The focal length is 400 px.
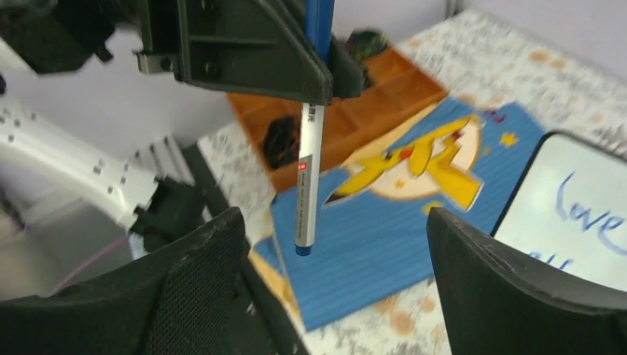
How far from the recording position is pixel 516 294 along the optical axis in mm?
70

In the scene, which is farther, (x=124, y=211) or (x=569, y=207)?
(x=124, y=211)

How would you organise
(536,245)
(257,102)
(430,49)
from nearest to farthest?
(536,245), (257,102), (430,49)

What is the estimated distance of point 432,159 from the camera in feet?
2.075

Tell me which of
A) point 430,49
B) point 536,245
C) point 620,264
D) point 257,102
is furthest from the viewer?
point 430,49

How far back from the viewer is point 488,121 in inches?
25.75

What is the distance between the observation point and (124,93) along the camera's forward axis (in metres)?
0.738

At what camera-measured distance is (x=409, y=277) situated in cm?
52.0

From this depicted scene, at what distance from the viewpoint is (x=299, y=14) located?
0.176m

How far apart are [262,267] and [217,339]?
1.548 ft

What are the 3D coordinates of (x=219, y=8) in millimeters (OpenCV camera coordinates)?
(-45, -81, 195)

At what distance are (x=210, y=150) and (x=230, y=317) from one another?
338 millimetres

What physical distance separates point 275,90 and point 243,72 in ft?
0.074

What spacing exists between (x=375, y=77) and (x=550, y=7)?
0.368 meters

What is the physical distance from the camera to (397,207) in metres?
0.593

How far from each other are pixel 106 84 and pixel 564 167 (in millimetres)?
707

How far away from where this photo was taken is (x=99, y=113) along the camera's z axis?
2.421 ft

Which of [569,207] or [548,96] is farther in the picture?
[548,96]

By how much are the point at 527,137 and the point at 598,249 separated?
10.81 inches

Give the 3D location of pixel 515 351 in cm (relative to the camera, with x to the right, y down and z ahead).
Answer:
(3.6, 3.1, 7.0)

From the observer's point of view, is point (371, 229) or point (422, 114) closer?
point (371, 229)

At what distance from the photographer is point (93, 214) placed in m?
0.716

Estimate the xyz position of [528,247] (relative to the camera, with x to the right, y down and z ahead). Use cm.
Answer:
(24.1, 7.8, 43.7)
